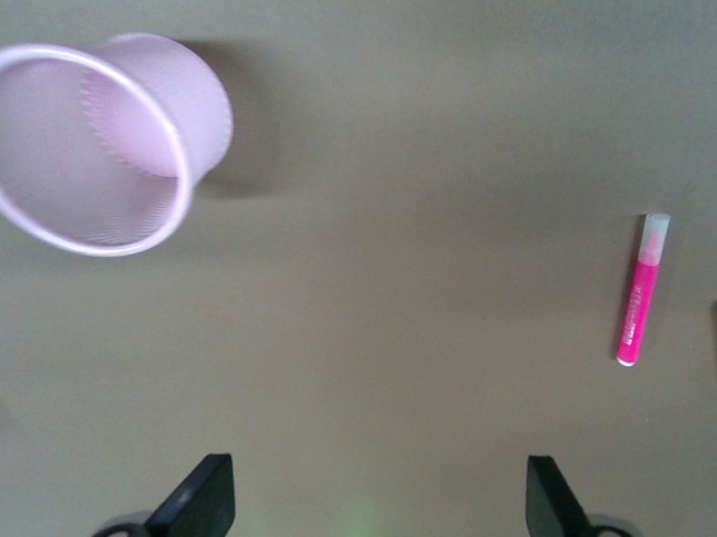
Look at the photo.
Is the light pink cup farther from the right or left edge of the photo?
Answer:
Right
Would a small rightward shift of the gripper, as seen by the wrist camera, take it away from or toward the light pink cup?
Answer:
Away from
